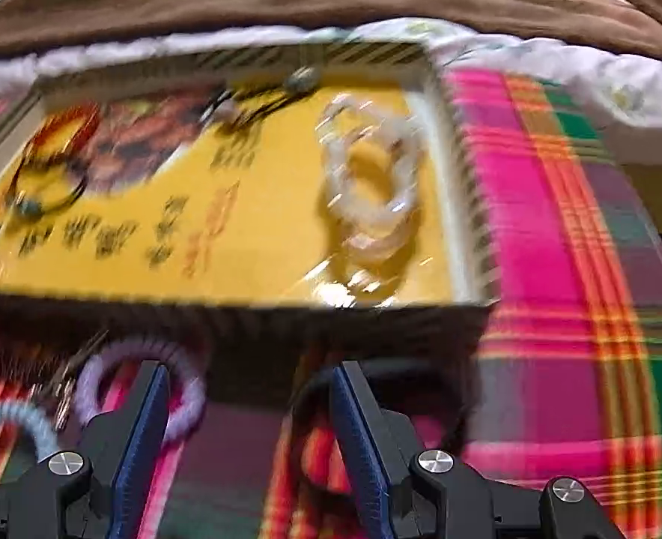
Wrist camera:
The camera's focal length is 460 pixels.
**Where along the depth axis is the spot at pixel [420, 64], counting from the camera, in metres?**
0.306 metres

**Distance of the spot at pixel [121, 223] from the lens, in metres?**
0.231 metres

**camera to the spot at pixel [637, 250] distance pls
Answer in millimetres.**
214 millimetres

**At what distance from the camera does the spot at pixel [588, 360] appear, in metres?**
0.176 metres

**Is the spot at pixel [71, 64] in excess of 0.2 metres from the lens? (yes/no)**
Yes

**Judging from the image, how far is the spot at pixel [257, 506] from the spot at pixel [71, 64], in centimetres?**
61.9 centimetres

